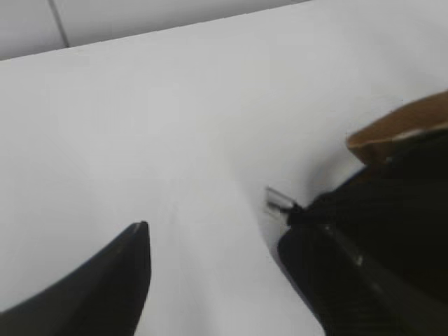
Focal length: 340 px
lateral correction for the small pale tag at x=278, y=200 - Right
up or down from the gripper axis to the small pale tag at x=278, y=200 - Down
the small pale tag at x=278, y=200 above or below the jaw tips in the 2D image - Above
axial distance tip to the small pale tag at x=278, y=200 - 7.7 inches
